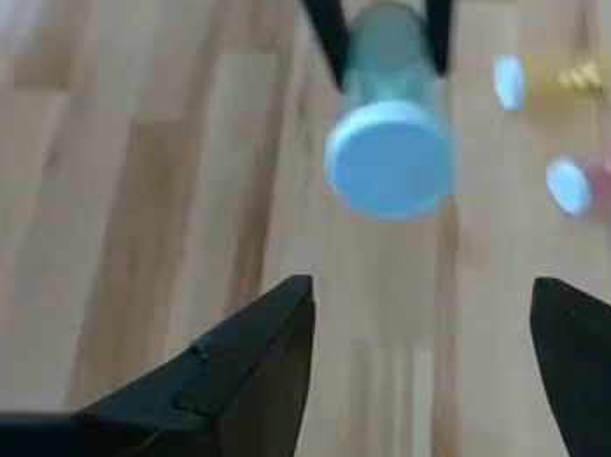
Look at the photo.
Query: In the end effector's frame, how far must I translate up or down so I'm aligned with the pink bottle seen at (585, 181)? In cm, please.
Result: The gripper should go 2.7cm down.
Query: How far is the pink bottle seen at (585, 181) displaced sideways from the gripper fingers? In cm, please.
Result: My estimate is 8.8cm to the right.
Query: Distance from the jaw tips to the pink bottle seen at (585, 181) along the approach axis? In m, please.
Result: 0.165m more.
